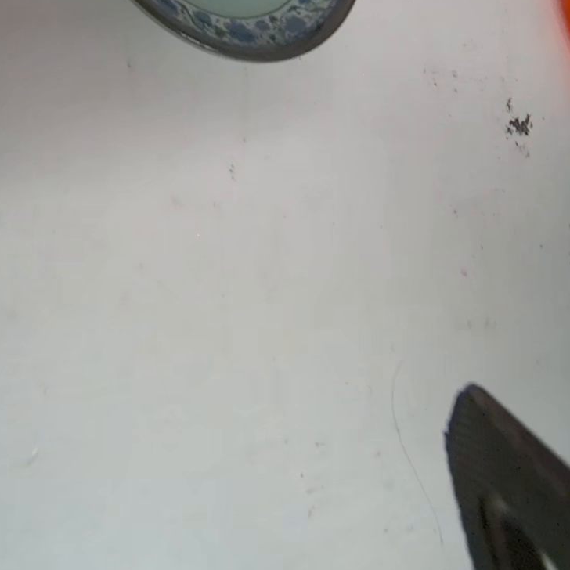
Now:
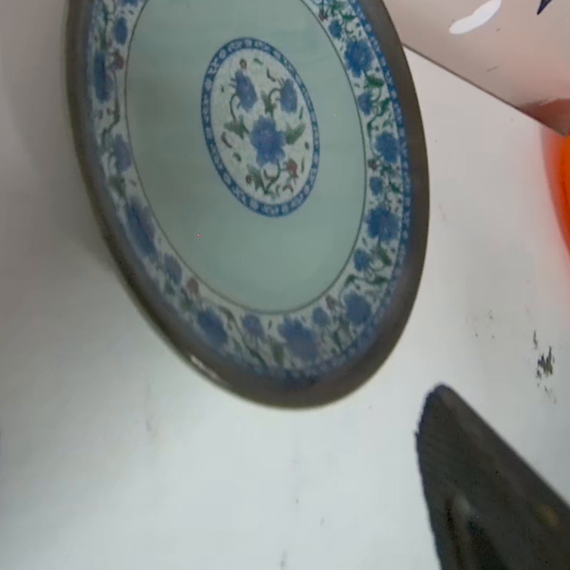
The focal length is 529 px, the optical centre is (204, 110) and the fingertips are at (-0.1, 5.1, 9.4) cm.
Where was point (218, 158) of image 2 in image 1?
out of view
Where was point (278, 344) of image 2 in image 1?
[222, 30]
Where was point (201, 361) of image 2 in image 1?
[160, 19]
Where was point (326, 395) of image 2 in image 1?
[267, 57]
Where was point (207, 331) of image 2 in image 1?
[165, 6]
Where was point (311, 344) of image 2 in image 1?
[250, 37]
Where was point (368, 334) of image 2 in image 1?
[299, 37]
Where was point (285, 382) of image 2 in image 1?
[221, 44]
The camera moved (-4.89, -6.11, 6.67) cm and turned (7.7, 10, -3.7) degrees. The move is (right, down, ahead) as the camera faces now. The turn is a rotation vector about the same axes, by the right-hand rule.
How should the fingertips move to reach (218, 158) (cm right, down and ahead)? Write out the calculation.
Same point in image 1: out of view, so can't triangulate
Estimated depth ≈ 15.3 cm
Right of the camera = (x − centre x) × depth / focal length = (218 − 204) × 15.3 / 529 = 0.4 cm
Down from the camera = (y − centre y) × depth / focal length = (158 − 110) × 15.3 / 529 = 1.4 cm
From the fingertips = (right, down, depth) − fingertips = (0.4, 1.4, 15.3) − (-0.1, 5.1, 9.4) = (0.5, -3.7, 5.9) cm
Between the fingers? no
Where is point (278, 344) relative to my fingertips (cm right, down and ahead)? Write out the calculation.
Same point in image 1: (222, 30)
Lens distortion: small, but non-square pixels can throw off triangulation
Estimated depth ≈ 14.5 cm
Right of the camera ≈ 2.0 cm
Down from the camera ≈ 6.0 cm
From the fingertips = (right, down, depth) − fingertips = (2.0, 6.0, 14.5) − (-0.1, 5.1, 9.4) = (2.1, 0.9, 5.1) cm
Between the fingers? no
